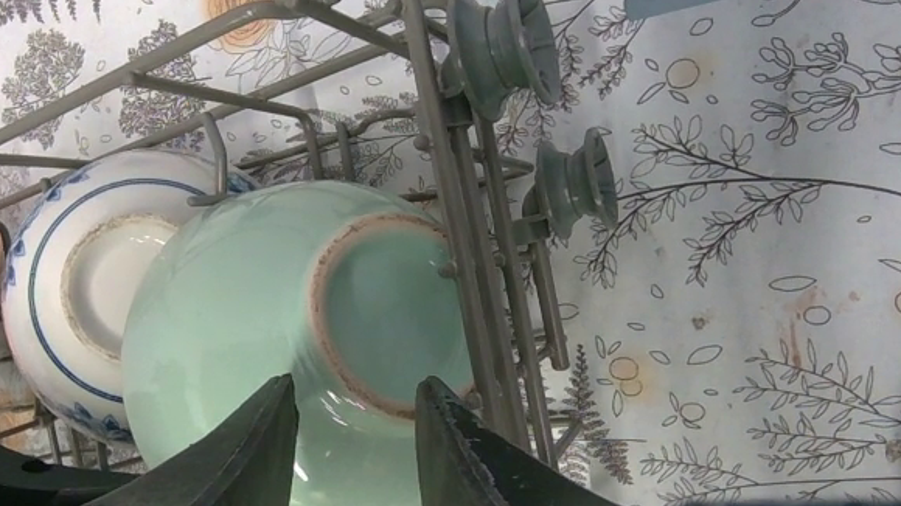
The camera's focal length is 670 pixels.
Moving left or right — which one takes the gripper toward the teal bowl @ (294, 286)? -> left
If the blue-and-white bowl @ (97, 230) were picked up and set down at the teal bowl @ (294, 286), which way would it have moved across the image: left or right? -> right
